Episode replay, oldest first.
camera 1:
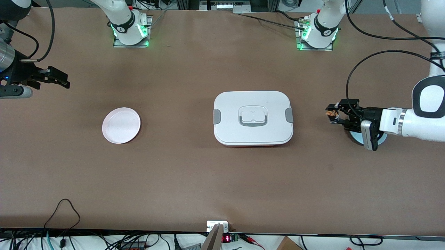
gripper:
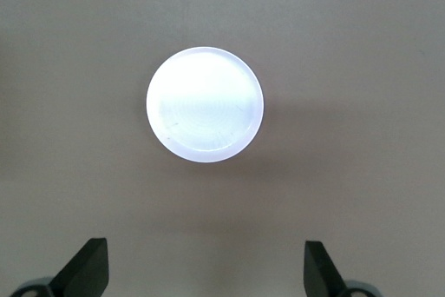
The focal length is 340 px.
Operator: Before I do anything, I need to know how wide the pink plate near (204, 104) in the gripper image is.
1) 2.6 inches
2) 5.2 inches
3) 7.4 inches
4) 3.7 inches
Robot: 3
